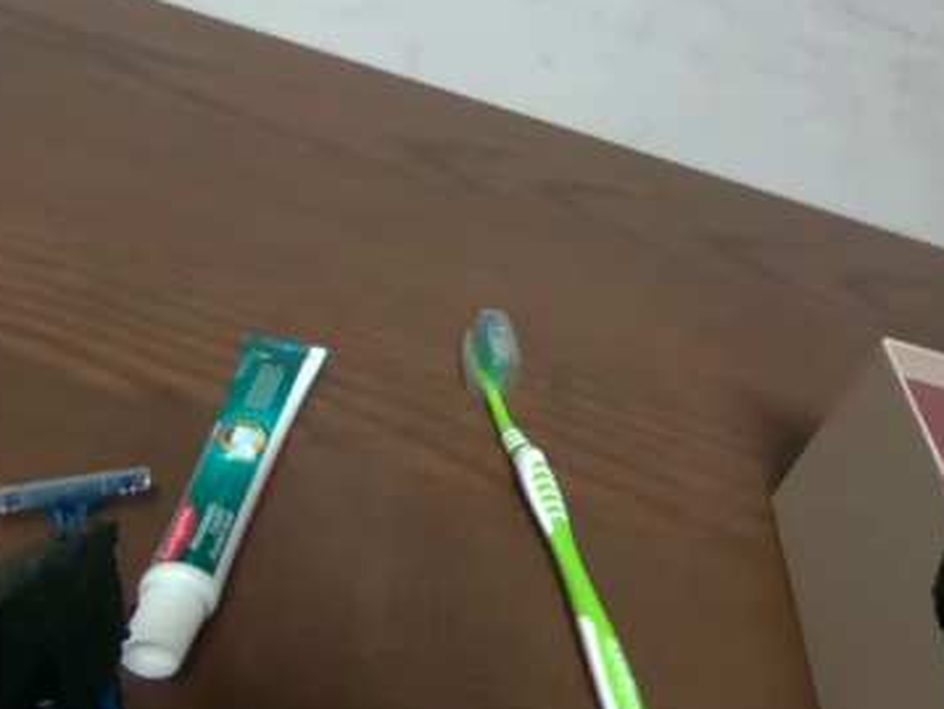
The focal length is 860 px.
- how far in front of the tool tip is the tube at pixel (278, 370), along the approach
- Approximately 0.202 m.
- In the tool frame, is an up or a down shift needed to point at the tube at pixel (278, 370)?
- Down.
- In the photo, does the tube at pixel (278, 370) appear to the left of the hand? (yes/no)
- Yes.
